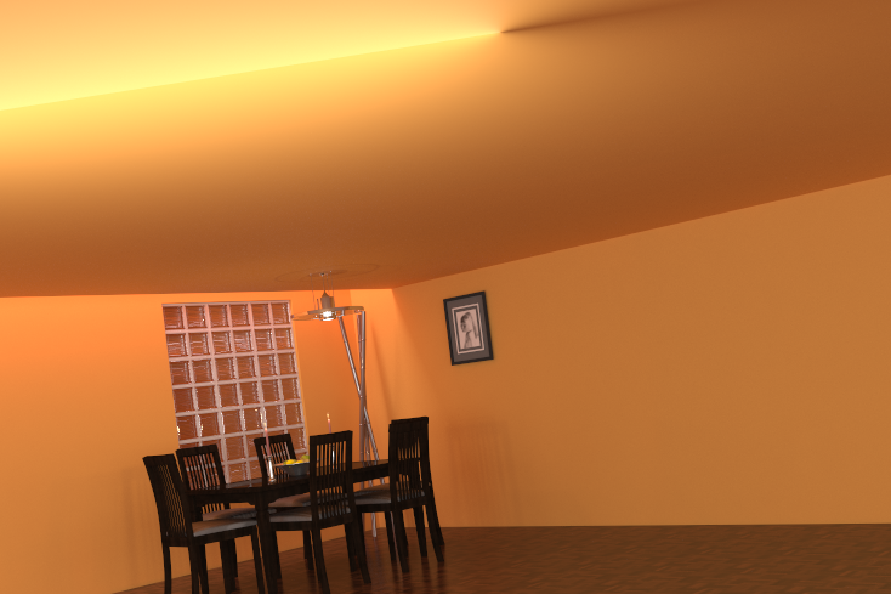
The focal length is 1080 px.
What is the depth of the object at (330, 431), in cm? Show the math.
Edges: (327, 412), (335, 467)
Physical span ~ 32.5 cm
Span in pixels = sqrt((335 - 327)**2 + (467 - 412)**2) = 56 px
Depth = focal length * physical span / span in pixels = 1080 * 32.5 / 56 = 626.8 cm
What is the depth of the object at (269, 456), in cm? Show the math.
Edges: (266, 423), (272, 480)
Physical span ~ 31.0 cm
Span in pixels = sqrt((272 - 266)**2 + (480 - 423)**2) = 57 px
Depth = focal length * physical span / span in pixels = 1080 * 31.0 / 57 = 587.4 cm
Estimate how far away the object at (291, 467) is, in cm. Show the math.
Edges: (270, 471), (309, 466)
Physical span ~ 22.3 cm
Span in pixels = sqrt((309 - 270)**2 + (471 - 466)**2) = 39 px
Depth = focal length * physical span / span in pixels = 1080 * 22.3 / 39 = 617.5 cm
